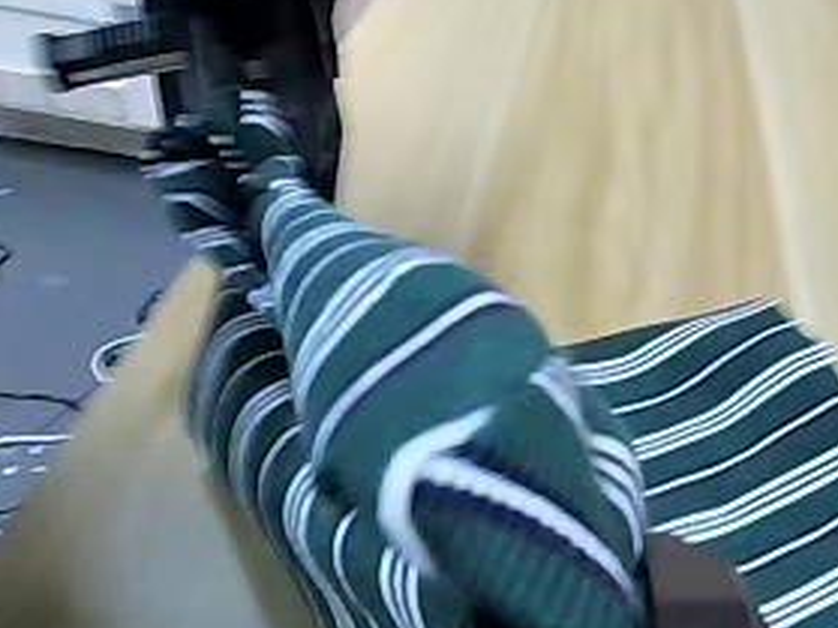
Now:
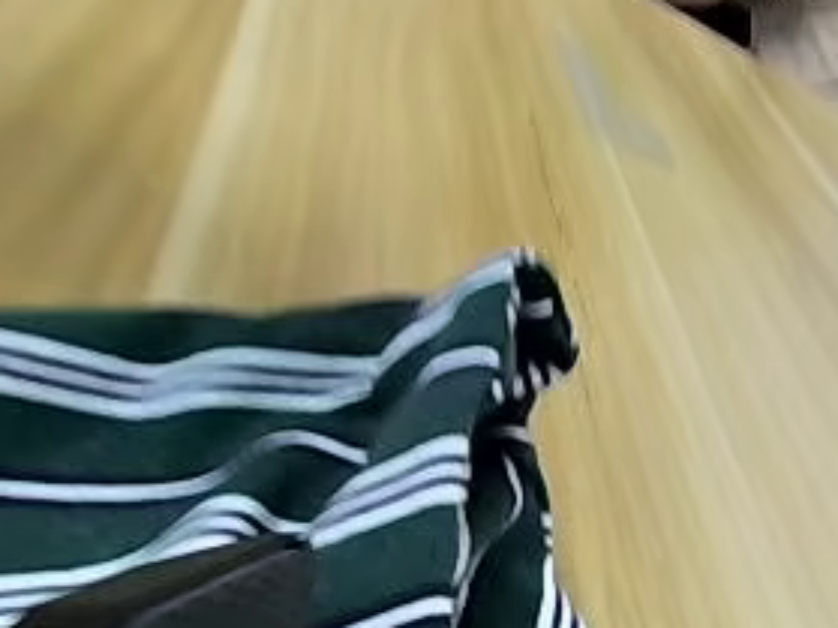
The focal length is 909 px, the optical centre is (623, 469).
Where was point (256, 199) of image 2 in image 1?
[814, 243]
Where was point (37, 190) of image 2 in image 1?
[722, 267]
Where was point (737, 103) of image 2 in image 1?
out of view
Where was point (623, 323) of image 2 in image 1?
out of view
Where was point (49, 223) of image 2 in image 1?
[735, 284]
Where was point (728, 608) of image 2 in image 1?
out of view
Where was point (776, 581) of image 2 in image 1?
out of view
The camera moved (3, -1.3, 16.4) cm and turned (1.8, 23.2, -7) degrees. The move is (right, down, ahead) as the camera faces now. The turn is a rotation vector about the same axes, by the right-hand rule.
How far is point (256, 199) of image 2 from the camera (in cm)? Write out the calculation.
In image 1: (814, 243)
Lens distortion: small
Without the rotation = (814, 243) rotated by (-1.8, -23.2, 7) degrees = (466, 277)
Disparity in x = 466 - 256 = 210 px
Pixels from centre = 466 - 623 = -157 px
Depth = (focal length × move right - pixels from centre × move ahead) / disparity = (909 × 3 - (-157) × 16.4) / 210 = (2727 - (-2574.8)) / 210 = 5301.8 / 210 = 25.2 cm
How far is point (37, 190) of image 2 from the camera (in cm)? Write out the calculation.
In image 1: (722, 267)
Lens distortion: small
Without the rotation = (722, 267) rotated by (-1.8, -23.2, 7) degrees = (370, 282)
Disparity in x = 370 - 37 = 333 px
Pixels from centre = 370 - 623 = -253 px
Depth = (focal length × move right - pixels from centre × move ahead) / disparity = (909 × 3 - (-253) × 16.4) / 333 = (2727 - (-4149.2)) / 333 = 6876.2 / 333 = 20.6 cm
